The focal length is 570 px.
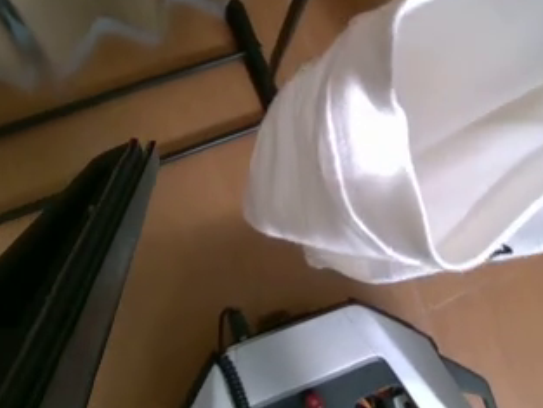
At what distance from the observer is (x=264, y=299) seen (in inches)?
45.93

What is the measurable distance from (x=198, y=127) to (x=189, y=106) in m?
0.05

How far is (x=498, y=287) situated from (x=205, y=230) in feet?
2.08

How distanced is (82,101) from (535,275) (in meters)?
1.02

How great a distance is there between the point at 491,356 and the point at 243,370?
20.32 inches

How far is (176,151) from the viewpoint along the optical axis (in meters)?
1.17

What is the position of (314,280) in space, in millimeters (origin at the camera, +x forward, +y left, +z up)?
(1180, -93, -157)

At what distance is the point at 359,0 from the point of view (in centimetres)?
125.6

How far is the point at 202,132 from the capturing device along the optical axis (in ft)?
3.90

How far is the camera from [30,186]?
113.5 cm

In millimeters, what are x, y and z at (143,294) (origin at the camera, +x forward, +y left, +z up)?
(1140, 250, -175)

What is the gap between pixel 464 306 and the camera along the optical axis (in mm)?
1164

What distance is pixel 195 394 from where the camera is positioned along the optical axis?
108.7 centimetres

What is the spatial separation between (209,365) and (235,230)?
270 mm

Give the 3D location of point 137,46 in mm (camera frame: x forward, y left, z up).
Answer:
(1192, 278, 334)

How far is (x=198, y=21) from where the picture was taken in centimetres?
121.5

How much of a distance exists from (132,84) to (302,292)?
553 millimetres

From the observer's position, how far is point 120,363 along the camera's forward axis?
111.5 centimetres
